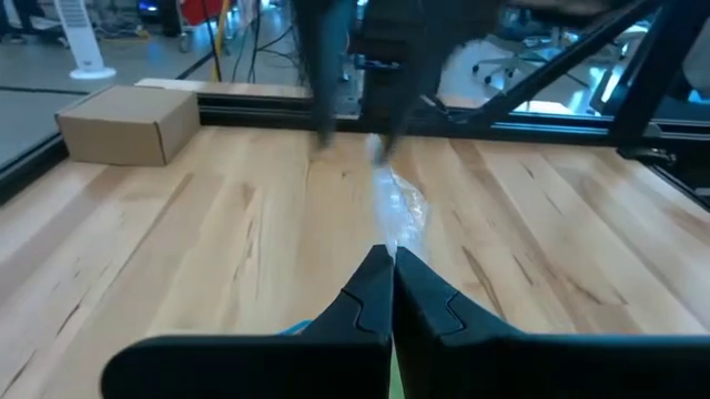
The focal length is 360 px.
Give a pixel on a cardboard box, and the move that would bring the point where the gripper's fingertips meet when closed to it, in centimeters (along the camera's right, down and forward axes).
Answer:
[128, 123], offset (-24.9, -10.2, 26.1)

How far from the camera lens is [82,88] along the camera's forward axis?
2.488m

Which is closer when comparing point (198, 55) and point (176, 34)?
point (198, 55)

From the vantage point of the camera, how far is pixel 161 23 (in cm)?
335.4

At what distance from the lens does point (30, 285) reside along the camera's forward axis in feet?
0.833

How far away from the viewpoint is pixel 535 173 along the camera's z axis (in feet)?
1.456

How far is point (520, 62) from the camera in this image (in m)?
3.287

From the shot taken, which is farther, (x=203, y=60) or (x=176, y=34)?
(x=176, y=34)

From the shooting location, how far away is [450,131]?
505 millimetres

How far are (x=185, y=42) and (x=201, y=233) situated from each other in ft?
12.359

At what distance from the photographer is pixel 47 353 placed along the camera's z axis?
0.215 m

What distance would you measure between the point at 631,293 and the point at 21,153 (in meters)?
0.588

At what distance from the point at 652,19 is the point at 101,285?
0.672 metres

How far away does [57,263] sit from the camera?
0.892 feet

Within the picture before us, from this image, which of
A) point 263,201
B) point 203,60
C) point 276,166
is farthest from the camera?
point 203,60

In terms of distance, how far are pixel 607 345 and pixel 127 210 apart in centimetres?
38.0

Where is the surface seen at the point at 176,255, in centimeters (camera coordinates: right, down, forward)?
(-14.6, 4.2, 28.8)

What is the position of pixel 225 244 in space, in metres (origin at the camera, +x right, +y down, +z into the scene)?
(-0.112, 0.035, 0.303)
